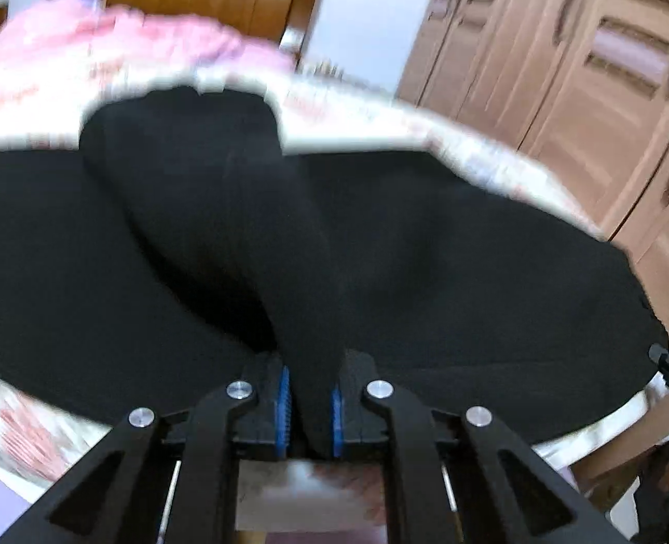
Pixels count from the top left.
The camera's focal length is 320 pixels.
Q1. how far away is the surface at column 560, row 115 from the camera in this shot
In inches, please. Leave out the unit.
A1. 22.8

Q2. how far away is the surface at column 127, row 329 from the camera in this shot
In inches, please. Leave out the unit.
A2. 4.7

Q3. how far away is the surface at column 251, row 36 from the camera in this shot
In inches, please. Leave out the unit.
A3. 49.3

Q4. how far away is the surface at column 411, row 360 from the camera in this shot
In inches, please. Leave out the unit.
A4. 6.0

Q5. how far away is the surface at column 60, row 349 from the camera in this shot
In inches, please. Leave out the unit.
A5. 3.9

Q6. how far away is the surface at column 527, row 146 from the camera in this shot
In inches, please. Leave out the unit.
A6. 27.8

